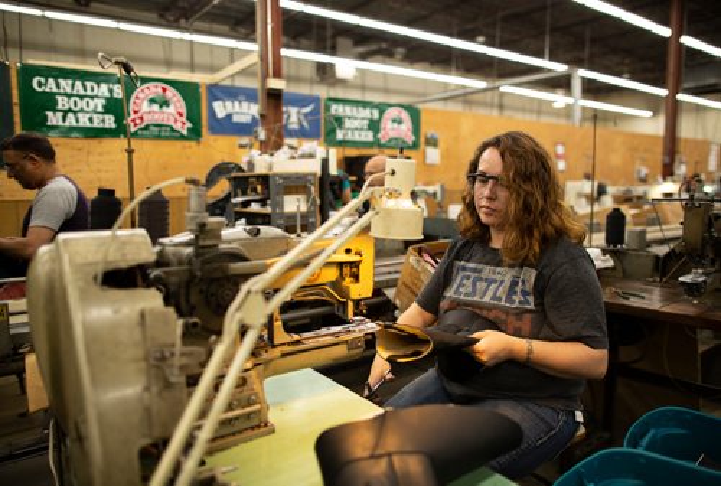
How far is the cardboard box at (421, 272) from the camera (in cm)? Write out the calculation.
Edge pixels: (441, 239), (399, 311)
Real size ≈ 42.9 cm
Size in pixels = √((441 - 399)² + (311 - 239)²) = 83 px
Focal length ≈ 470 px
Depth = focal length × real size / size in pixels = 470 × 42.9 / 83 = 242.9 cm
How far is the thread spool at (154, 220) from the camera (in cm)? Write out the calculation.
Edge pixels: (156, 191), (156, 244)
Real size ≈ 20.5 cm
Size in pixels = 244 - 191 = 53 px
Depth = focal length × real size / size in pixels = 470 × 20.5 / 53 = 181.8 cm
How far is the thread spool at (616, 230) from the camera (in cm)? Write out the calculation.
Edge pixels: (616, 207), (614, 247)
Real size ≈ 26.2 cm
Size in pixels = √((616 - 614)² + (247 - 207)²) = 40 px
Depth = focal length × real size / size in pixels = 470 × 26.2 / 40 = 307.9 cm
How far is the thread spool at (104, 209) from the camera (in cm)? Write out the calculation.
Edge pixels: (105, 188), (105, 230)
Real size ≈ 15.4 cm
Size in pixels = 230 - 188 = 42 px
Depth = focal length × real size / size in pixels = 470 × 15.4 / 42 = 172.3 cm
